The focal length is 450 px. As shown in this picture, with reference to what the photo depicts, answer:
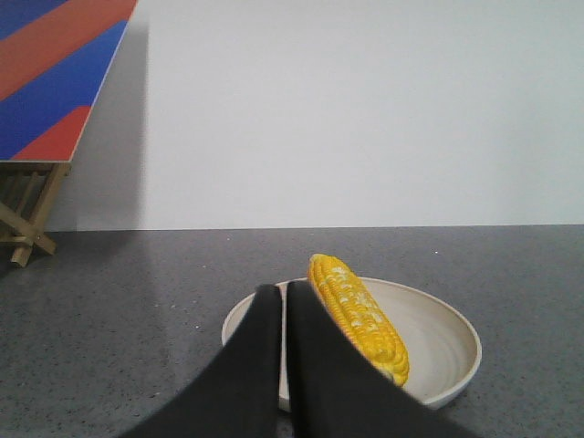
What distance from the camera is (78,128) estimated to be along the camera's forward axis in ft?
1.573

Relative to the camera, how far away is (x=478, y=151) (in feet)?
2.246

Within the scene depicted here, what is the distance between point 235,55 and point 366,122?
0.718 feet

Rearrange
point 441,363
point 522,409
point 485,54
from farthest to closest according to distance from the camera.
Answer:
1. point 485,54
2. point 441,363
3. point 522,409

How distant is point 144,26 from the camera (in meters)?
0.661

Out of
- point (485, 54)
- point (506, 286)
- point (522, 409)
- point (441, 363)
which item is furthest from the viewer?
point (485, 54)

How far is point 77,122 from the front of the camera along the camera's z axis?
0.483m

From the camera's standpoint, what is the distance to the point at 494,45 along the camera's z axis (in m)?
0.649

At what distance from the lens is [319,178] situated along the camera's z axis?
2.304ft

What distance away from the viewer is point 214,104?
0.683 m

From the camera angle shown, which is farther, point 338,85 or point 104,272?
point 338,85

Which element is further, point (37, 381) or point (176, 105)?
point (176, 105)

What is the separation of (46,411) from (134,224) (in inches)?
17.31

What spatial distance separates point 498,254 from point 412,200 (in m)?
0.163

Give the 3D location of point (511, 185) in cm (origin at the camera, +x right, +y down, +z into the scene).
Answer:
(35.8, -2.6, 69.5)

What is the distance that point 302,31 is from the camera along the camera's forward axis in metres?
0.655

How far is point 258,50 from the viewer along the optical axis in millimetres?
663

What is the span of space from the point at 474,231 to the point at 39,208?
61.3cm

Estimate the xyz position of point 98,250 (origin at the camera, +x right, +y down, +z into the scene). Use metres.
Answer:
(-0.253, 0.067, 0.635)

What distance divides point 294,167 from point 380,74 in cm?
18.7

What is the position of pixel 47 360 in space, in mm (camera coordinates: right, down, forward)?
(-187, 128, 369)

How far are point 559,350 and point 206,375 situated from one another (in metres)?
0.382

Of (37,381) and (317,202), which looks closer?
(37,381)
